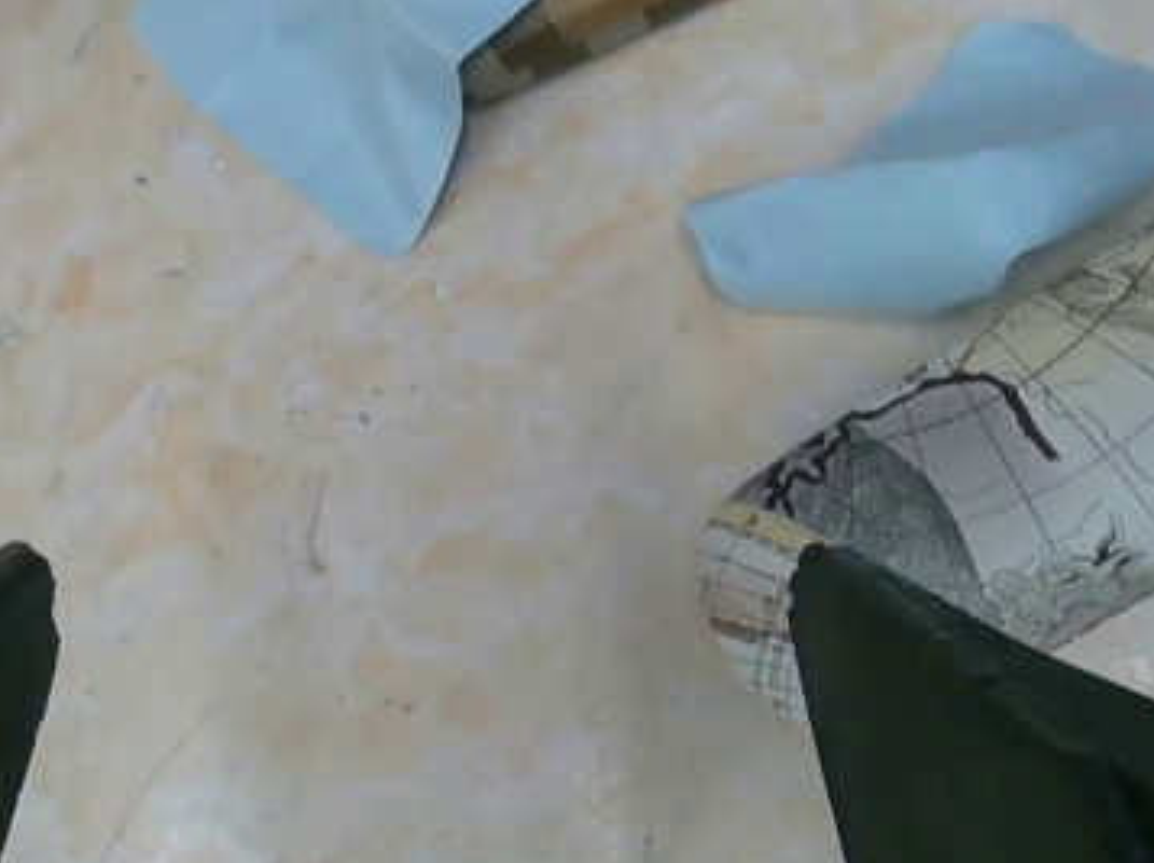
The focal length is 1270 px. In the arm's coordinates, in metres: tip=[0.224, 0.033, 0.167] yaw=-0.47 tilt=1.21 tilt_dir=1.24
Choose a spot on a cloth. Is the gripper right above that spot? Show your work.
Cloth: pixel (321, 14)
Going straight down, the gripper lands at: (669, 682)
Gap right in the image ≈ -0.088 m
Gap up in the image ≈ 0.189 m
Image right, in the arm's axes = (cos(yaw), sin(yaw)) = (cos(-0.47), sin(-0.47)) = (0.892, -0.453)
Image up, in the arm's axes = (-sin(yaw), cos(yaw)) = (0.453, 0.892)
Move = gap right × image right + gap up × image up = -0.088 × (0.892, -0.453) + 0.189 × (0.453, 0.892) = (0.007, 0.208) m
New position = tip + move = (0.224, 0.033) + (0.007, 0.208) = (0.231, 0.241) m
Length of the move = √(0.007² + 0.208²) = 0.208 m
Lined up (within 0.02 m)? 0.208 ≥ 0.02, so no
